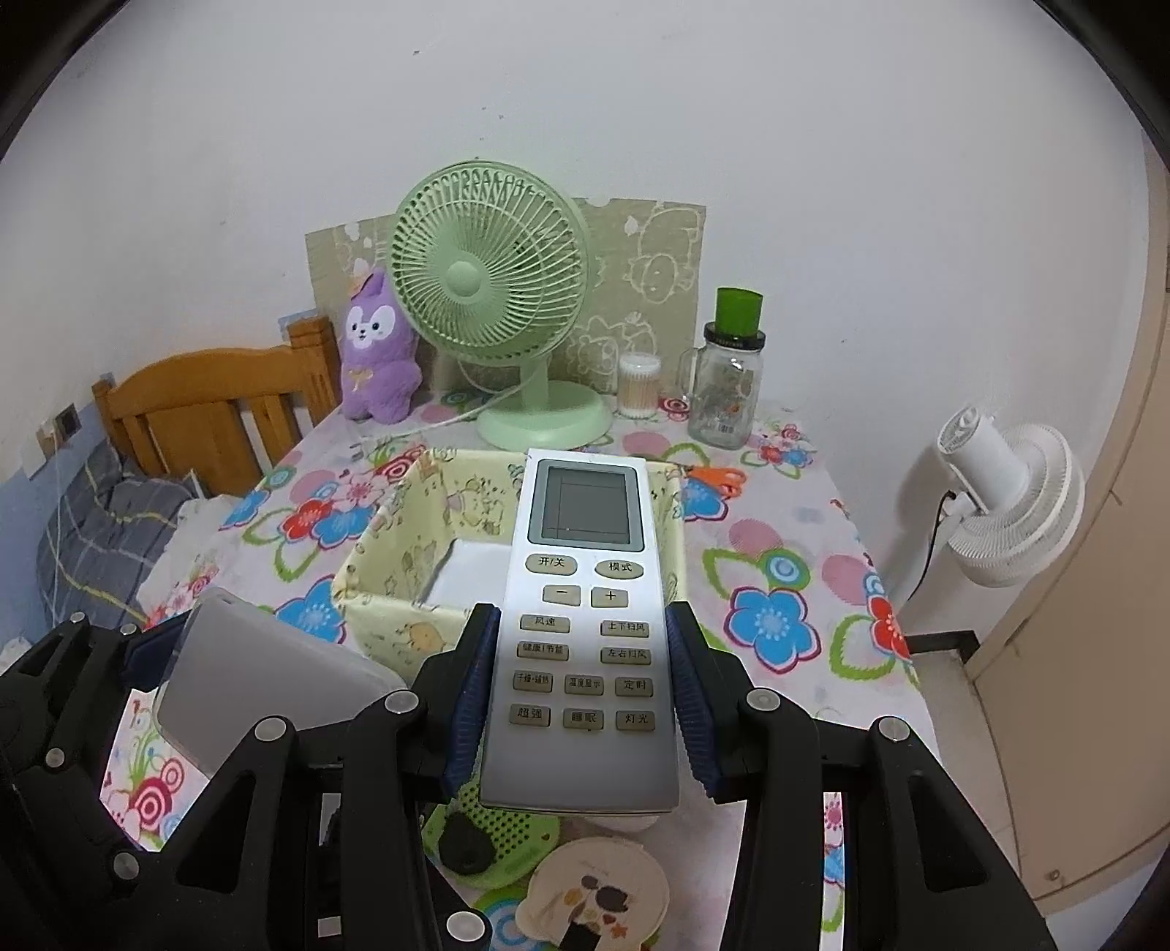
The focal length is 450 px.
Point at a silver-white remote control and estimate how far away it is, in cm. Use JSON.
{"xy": [583, 711], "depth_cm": 9.5}
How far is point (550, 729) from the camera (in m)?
0.091
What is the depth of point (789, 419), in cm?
59.2
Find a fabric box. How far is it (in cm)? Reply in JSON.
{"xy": [453, 493], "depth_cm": 35.5}
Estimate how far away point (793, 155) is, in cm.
40.8
